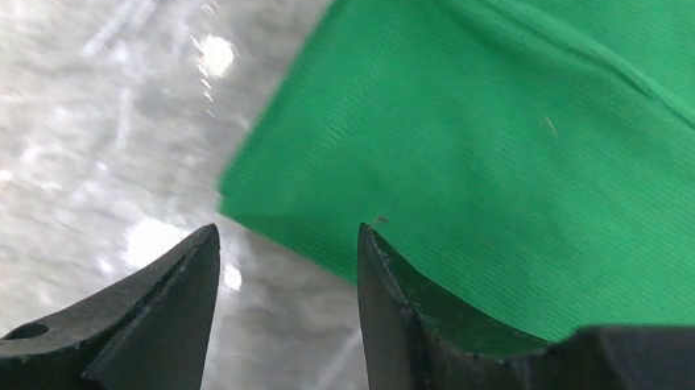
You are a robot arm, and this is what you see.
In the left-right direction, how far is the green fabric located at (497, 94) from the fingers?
Right by 5.8 cm.
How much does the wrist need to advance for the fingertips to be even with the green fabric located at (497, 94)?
Roughly 2.7 cm.
